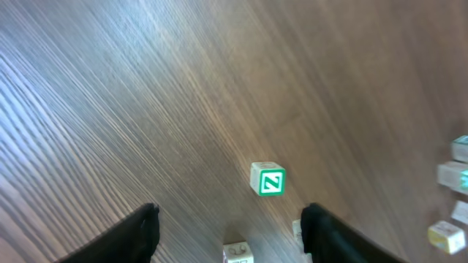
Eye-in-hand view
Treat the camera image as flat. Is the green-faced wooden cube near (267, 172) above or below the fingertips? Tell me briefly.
In the camera image, the green-faced wooden cube near (267, 172) is above the fingertips.
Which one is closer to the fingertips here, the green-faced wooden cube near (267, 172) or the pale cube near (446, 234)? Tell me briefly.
Closest is the green-faced wooden cube.
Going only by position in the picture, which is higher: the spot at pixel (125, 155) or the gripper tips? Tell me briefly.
The spot at pixel (125, 155) is higher in the picture.
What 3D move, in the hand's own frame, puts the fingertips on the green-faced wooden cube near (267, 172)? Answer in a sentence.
It's 0.036 m to the right, 0.080 m down and 0.142 m forward in the gripper's frame.
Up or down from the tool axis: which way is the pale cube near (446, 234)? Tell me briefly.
You'd move down.
